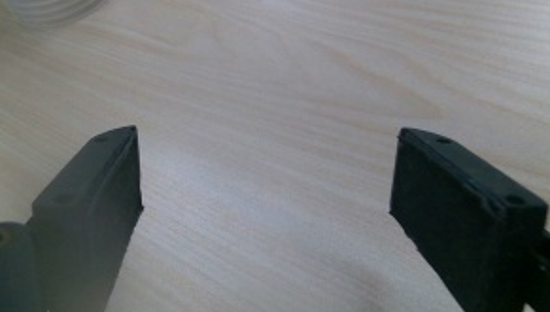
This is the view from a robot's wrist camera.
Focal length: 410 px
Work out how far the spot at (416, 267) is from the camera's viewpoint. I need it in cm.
14.2 cm.

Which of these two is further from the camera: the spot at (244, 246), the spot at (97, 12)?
The spot at (97, 12).

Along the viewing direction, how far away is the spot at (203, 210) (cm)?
15.7 cm.

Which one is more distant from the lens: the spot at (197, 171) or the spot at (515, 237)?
The spot at (197, 171).

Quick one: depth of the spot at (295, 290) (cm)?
14.0 cm.

